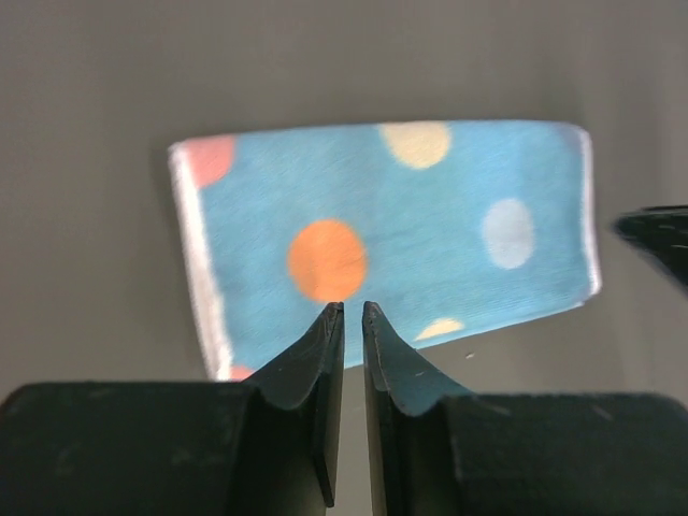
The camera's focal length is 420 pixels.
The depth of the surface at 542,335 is 301 millimeters.
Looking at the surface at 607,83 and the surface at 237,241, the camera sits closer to the surface at 237,241.
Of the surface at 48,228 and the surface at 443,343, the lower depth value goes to the surface at 48,228.
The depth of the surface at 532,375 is 298 millimeters.
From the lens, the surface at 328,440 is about 90 millimeters away.
